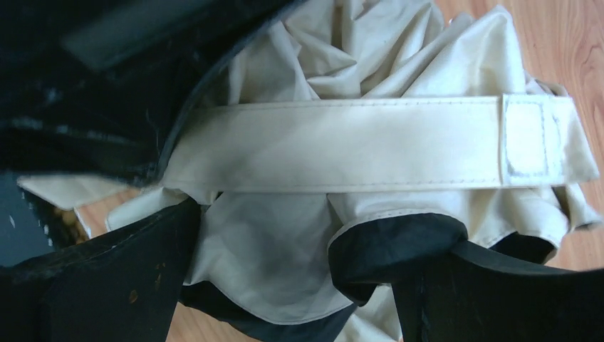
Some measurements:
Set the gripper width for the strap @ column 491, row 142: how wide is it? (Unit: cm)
~2.9 cm
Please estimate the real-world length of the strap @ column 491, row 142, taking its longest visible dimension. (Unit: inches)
~5.6 in
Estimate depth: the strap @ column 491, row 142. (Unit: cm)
~9.5 cm
